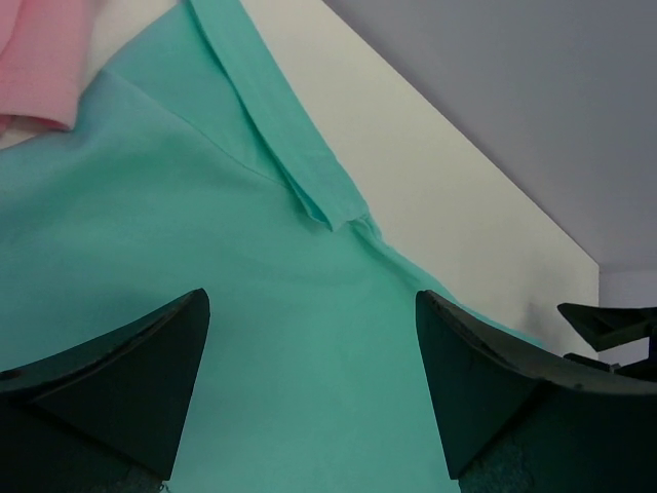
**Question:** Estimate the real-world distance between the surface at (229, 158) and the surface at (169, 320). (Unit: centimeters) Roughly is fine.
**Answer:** about 14 cm

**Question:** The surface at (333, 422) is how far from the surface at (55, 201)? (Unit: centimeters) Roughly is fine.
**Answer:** about 21 cm

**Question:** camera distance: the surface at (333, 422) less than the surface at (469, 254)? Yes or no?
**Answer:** yes

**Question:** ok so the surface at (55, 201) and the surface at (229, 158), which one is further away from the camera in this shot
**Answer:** the surface at (229, 158)

